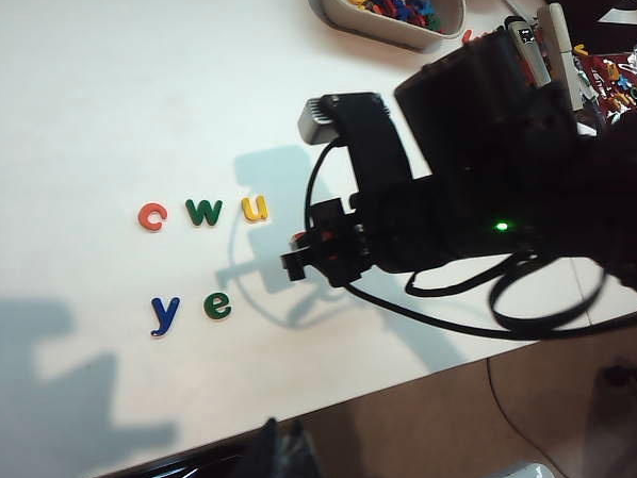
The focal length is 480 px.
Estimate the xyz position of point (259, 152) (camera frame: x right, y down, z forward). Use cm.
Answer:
(-6.0, -8.7, 49.1)

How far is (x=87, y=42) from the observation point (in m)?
0.452

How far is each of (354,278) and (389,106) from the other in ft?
1.011

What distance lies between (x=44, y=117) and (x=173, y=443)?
0.294 meters

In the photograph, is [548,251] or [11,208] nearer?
[548,251]

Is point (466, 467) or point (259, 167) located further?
point (466, 467)

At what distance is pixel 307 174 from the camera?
0.506 m

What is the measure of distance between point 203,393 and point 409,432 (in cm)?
105.2

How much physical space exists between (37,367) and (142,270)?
10.5cm

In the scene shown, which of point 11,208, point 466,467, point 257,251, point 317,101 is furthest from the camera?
point 466,467

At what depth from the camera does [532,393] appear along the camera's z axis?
152.0cm

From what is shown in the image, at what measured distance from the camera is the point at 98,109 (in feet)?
1.445

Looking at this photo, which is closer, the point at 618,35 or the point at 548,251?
the point at 548,251

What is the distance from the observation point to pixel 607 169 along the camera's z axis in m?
0.190

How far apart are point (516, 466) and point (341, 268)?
0.391 m

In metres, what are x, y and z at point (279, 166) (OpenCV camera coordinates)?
(-0.040, -0.074, 0.496)

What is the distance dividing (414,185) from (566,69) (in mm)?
481

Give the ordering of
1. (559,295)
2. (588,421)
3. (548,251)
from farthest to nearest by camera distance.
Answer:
1. (588,421)
2. (559,295)
3. (548,251)

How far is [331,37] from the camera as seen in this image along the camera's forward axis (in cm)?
56.3

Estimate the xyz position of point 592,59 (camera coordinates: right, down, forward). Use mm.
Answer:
(420, -276, 737)

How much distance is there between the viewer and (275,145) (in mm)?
500

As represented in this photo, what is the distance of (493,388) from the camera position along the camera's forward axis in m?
1.469

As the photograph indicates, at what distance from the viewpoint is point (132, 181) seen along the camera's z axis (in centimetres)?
43.6
